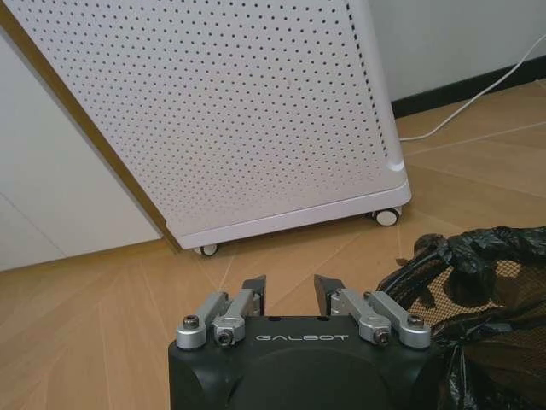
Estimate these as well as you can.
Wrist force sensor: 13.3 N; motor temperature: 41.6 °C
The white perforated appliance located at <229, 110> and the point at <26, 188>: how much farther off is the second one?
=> Roughly 28.7 cm.
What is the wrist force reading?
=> The wrist force reading is 13.3 N.
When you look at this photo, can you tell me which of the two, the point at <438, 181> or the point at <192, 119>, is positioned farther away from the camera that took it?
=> The point at <438, 181>.
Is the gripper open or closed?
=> Open
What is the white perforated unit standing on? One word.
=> Floor
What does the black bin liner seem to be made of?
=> It seems to be made of thin plastic.
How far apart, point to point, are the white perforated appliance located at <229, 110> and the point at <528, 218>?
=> Roughly 56.6 cm.
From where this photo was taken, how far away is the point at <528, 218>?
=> Roughly 59.2 cm.
